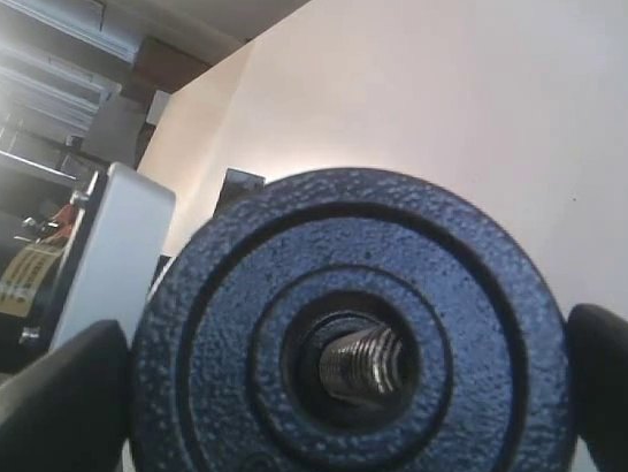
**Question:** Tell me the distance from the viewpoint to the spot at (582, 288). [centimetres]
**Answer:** Close to 25.1 centimetres.

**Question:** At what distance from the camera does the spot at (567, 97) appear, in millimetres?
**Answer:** Depth: 303 millimetres.

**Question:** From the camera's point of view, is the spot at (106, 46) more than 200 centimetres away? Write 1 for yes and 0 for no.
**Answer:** 1

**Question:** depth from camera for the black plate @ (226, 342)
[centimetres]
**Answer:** The depth is 9.7 centimetres.

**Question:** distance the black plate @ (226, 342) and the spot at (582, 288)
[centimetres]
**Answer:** 20.5 centimetres or so.

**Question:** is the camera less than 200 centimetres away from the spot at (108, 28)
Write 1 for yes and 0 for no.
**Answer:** 0

